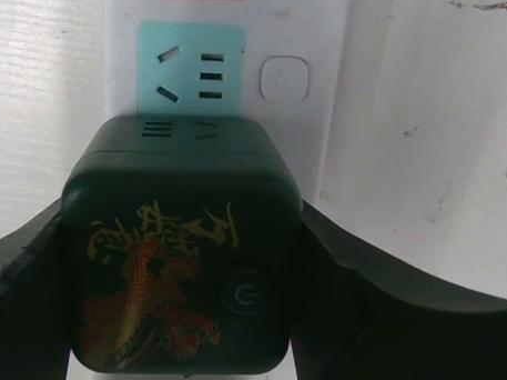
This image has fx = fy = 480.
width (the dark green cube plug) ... 53 mm
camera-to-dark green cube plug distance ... 107 mm
